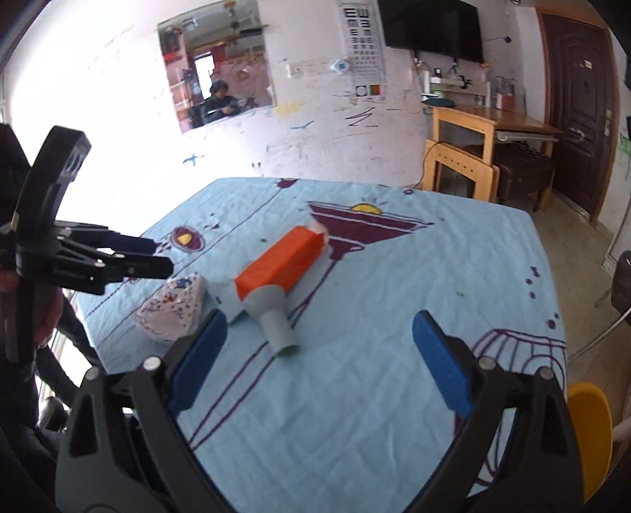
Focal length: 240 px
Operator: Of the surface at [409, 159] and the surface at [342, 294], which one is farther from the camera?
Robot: The surface at [409, 159] is the more distant one.
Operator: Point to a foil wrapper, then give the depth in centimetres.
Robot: I don't see the foil wrapper anywhere in the frame.
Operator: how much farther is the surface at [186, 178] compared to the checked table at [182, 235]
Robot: No checked table in view, so I can't say.
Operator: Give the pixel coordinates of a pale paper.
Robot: [233, 300]
